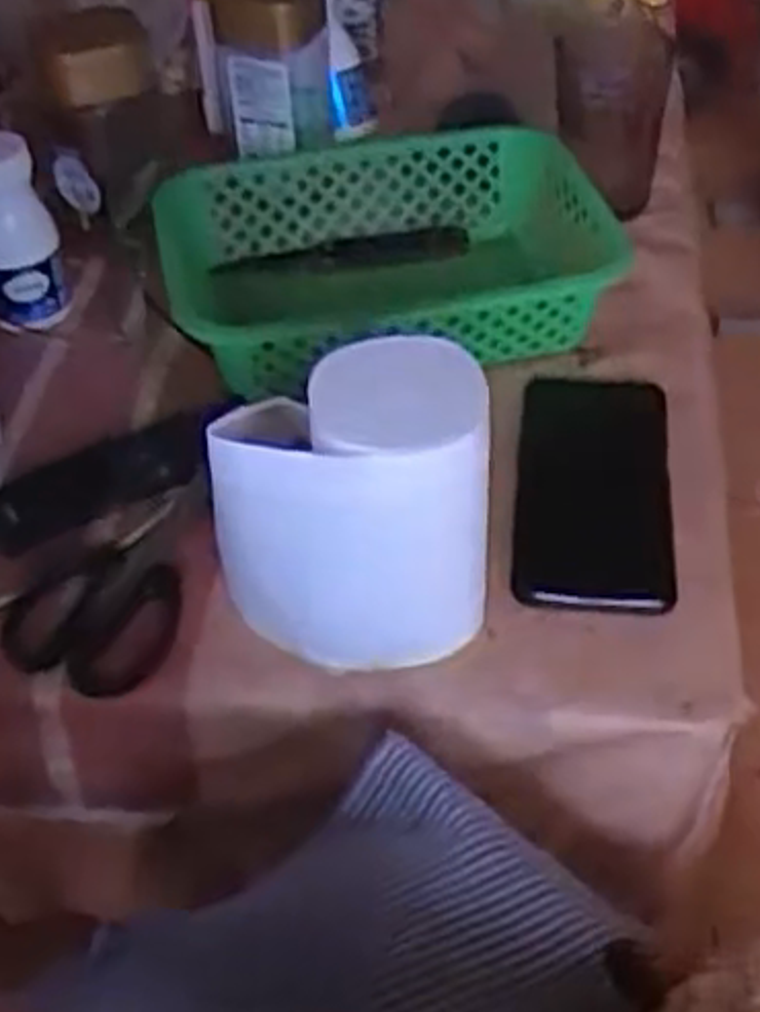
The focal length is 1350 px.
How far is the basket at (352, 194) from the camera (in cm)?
79.8
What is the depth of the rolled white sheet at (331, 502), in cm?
58.4
